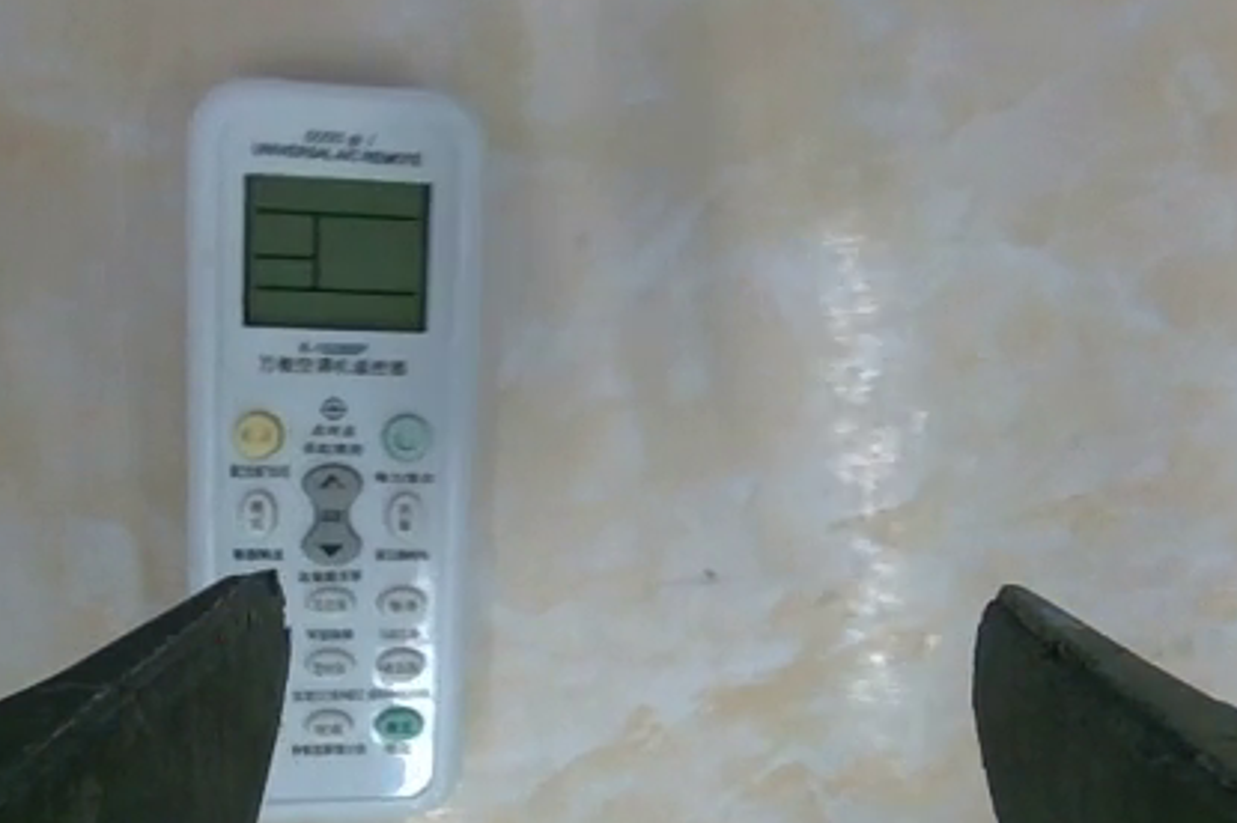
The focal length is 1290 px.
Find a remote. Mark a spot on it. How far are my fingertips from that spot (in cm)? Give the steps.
Where the fingertips would meet: pixel (617, 621), depth: about 14.9 cm
Remote: pixel (338, 168), depth: about 21.5 cm
Forward = object depth - fingertip depth = 21.5 - 14.9 = 6.6 cm
Right of the fingertips: about -4.6 cm
Down from the fingertips: about -6.7 cm
Distance = sqrt(forward^2 + right^2 + down^2) = sqrt(6.6^2 + (-4.6)^2 + (-6.7)^2) = 10.5 cm
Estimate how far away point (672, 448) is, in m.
0.259
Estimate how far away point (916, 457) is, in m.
0.270
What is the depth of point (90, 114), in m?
0.225
